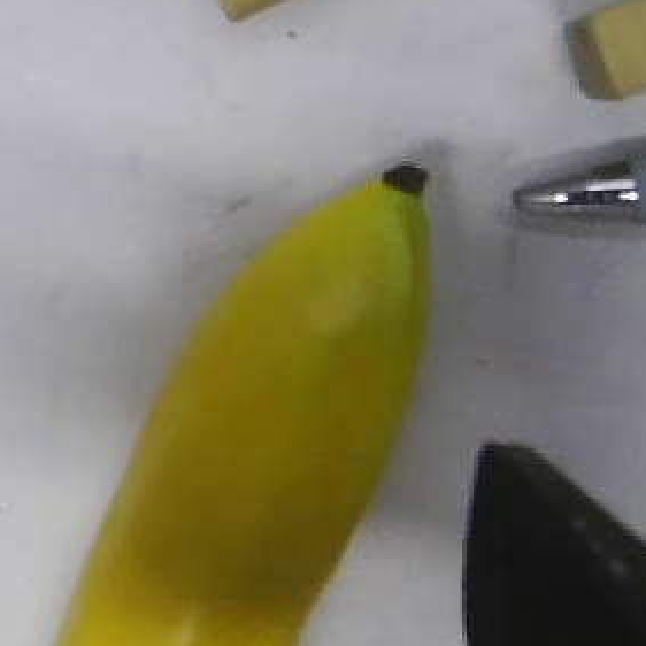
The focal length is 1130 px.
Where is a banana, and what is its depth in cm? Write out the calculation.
Position in the image: (283, 401)
Edges: (128, 465), (344, 551)
Size in the image = √((344 - 128)² + (551 - 465)²) = 232 px
Real size ≈ 3.6 cm
Distance = focal length × real size / size in the image = 1130 × 3.6 / 232 = 17.5 cm
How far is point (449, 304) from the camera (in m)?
0.179
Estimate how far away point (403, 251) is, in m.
0.160
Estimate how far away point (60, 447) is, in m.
0.192
